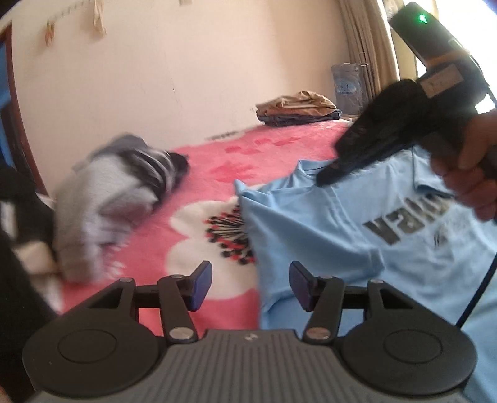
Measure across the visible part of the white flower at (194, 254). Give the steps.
Real span ≈ 9.5 cm
Edges: (165, 263), (241, 242)
Apparent span = √((241 − 165)² + (263 − 242)²) = 79 px
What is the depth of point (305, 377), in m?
0.043
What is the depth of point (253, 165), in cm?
48.4
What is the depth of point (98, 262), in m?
0.239
